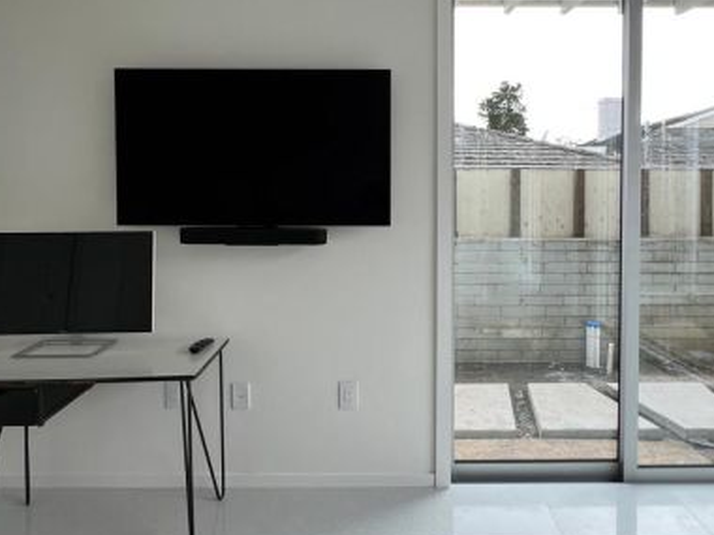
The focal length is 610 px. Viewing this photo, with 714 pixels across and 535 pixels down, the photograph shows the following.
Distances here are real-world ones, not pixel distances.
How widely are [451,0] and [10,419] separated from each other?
2458 mm

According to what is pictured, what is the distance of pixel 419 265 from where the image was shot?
9.31 feet

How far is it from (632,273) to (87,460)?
2.70 metres

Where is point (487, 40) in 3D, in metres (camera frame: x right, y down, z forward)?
(0.63, -1.09, 2.84)

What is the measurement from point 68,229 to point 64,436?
961mm

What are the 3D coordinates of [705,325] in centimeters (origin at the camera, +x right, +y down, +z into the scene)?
(170, 28, 299)

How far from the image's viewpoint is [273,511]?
2.78 metres

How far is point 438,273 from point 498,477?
106cm

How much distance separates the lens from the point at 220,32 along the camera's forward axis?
272 centimetres

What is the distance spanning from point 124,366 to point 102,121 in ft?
3.73

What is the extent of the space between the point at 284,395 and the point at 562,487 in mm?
1382

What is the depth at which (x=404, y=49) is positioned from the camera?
2711 mm

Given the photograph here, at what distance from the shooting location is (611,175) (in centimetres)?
291

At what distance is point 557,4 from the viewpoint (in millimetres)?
2808

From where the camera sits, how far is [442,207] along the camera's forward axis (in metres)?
2.78

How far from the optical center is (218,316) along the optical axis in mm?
2880

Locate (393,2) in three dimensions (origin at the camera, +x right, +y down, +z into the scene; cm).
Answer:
(17, -121, 269)

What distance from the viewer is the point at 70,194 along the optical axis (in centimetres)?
282
